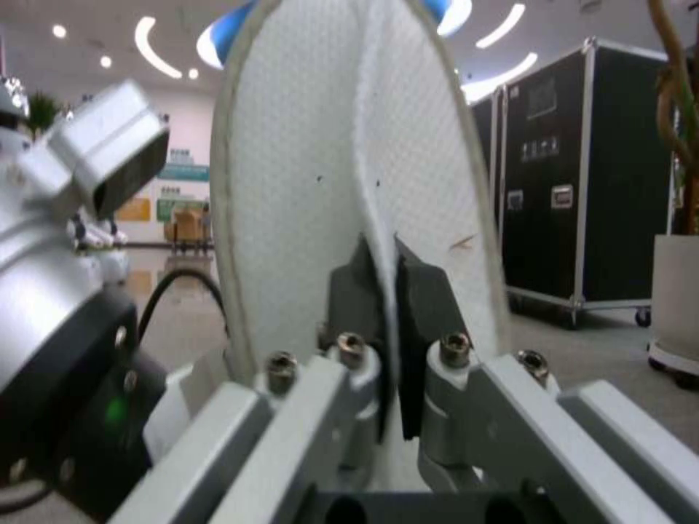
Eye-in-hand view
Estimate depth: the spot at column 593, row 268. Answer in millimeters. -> 2131 millimeters.
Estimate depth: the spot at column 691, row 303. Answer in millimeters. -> 1390 millimeters.
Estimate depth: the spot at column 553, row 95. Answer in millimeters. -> 2217 millimeters.
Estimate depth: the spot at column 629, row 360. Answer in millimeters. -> 1626 millimeters.
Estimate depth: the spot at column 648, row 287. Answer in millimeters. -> 2258 millimeters.
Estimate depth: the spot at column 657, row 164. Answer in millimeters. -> 2200 millimeters.
